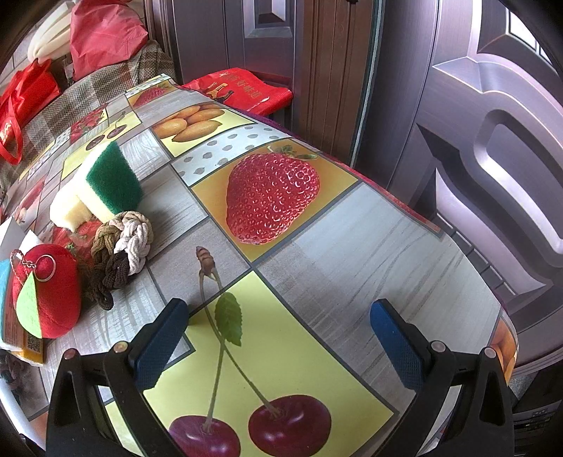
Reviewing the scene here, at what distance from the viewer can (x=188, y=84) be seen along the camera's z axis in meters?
0.523

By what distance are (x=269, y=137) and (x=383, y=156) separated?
306 millimetres

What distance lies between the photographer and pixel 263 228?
133mm

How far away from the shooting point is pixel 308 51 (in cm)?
23.6

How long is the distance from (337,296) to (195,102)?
31.3 centimetres

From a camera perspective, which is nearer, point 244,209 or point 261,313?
point 261,313

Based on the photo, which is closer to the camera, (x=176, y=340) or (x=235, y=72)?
(x=176, y=340)

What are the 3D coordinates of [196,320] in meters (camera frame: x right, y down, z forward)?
(-0.044, 0.044, 0.104)

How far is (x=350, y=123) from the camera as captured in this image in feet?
0.925

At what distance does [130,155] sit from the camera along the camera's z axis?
0.629 feet

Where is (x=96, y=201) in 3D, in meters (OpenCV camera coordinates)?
(-0.127, -0.025, 0.110)

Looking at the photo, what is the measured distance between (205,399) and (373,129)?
0.465 metres

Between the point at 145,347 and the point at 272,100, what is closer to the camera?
the point at 145,347

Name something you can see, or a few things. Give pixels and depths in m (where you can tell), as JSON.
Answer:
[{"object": "brown-and-white knotted rope toy", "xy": [121, 246]}, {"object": "metal door", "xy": [475, 141]}, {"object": "tablecloth", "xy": [369, 246], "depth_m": 0.123}, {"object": "checked blanket", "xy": [116, 81]}]

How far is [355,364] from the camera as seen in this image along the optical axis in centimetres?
9.1

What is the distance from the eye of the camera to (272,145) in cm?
17.8

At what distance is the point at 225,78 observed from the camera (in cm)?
52.3

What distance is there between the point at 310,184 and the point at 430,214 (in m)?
0.374
